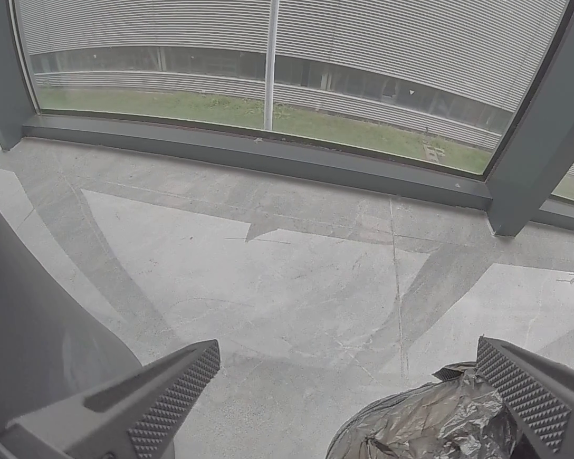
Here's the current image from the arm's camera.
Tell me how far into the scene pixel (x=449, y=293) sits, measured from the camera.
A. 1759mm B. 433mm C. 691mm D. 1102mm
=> B. 433mm
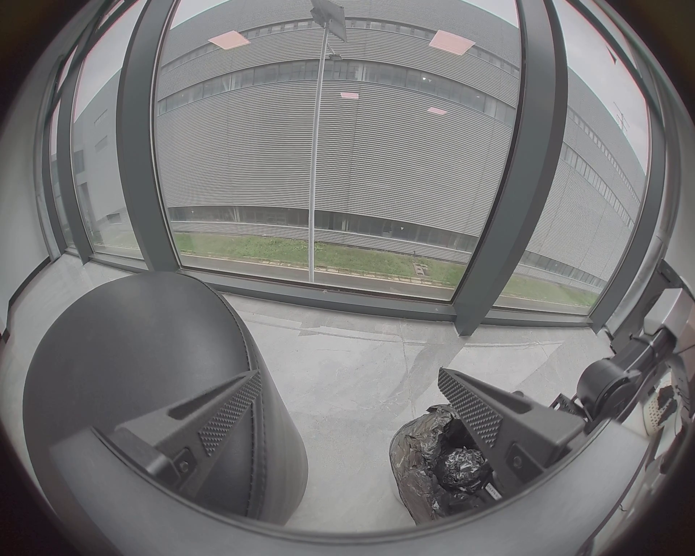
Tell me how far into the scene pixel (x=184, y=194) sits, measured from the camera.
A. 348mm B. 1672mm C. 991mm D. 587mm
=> D. 587mm
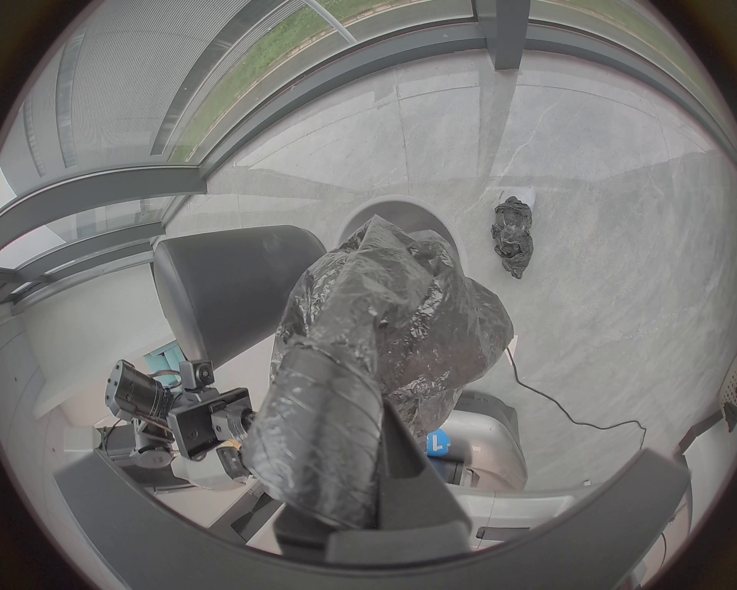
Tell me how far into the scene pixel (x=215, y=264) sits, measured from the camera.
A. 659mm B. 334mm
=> B. 334mm
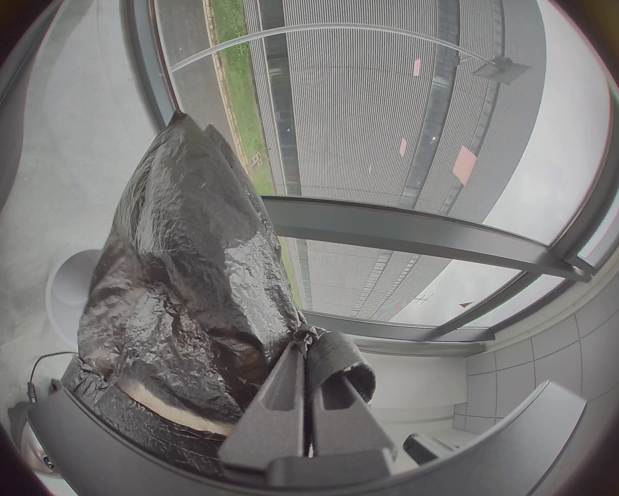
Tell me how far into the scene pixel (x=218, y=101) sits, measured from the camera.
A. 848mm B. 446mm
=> B. 446mm
